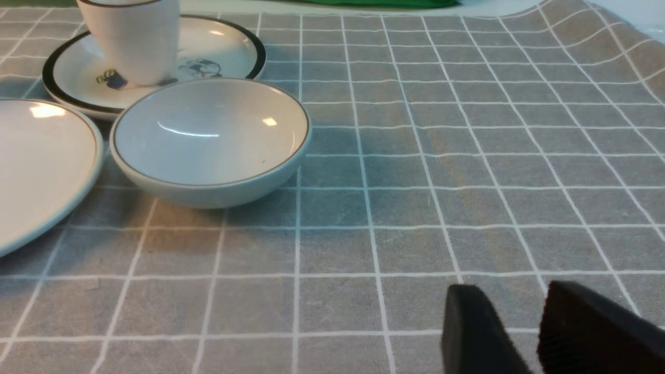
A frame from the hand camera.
[request] Is the surface at (248, 305) less than 10 cm away from where the picture was taken?
[reply] no
[request] Is the surface at (382, 236) more distant from the camera than 60 cm?
[reply] no
[request] Now find how far the surface at (423, 215) is from the surface at (308, 156).
[reply] roughly 10.5 cm
